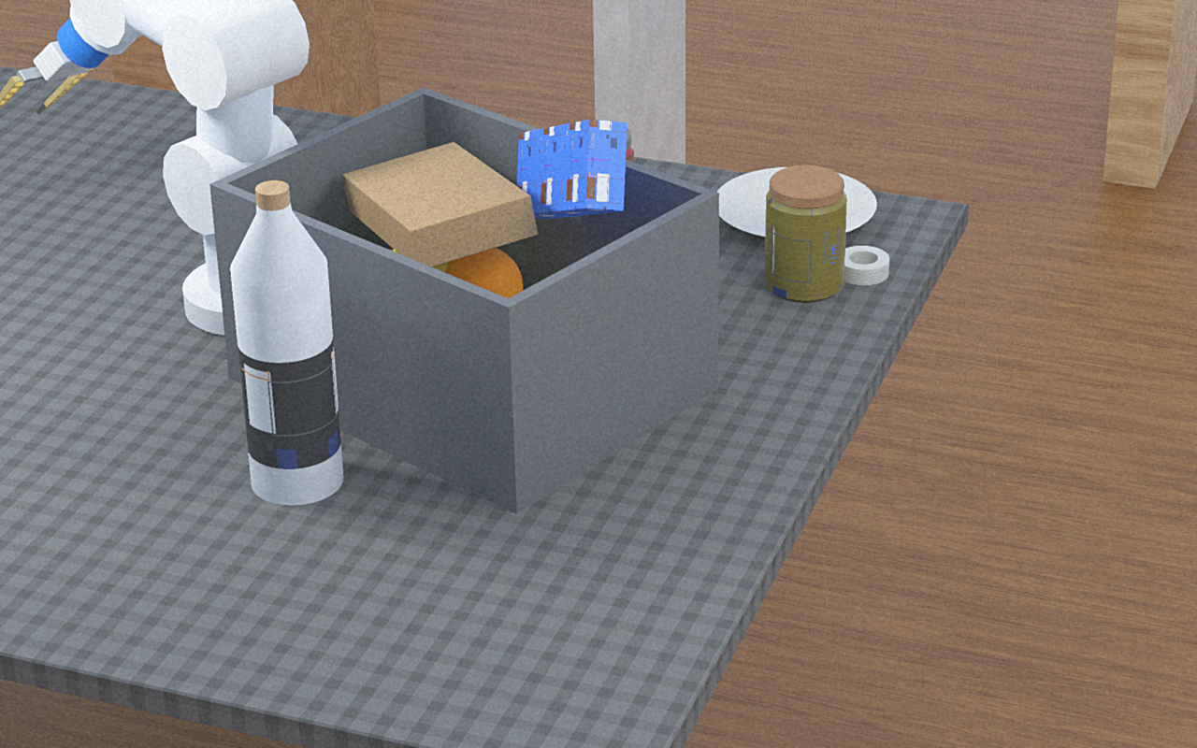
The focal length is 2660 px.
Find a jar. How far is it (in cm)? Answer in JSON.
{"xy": [805, 234], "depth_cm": 278.6}
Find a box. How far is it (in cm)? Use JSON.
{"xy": [573, 168], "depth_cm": 253.2}
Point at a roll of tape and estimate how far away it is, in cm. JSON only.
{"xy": [866, 266], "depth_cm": 286.4}
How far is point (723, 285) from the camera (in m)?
2.871
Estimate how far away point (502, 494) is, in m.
2.488
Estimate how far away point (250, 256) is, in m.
2.395
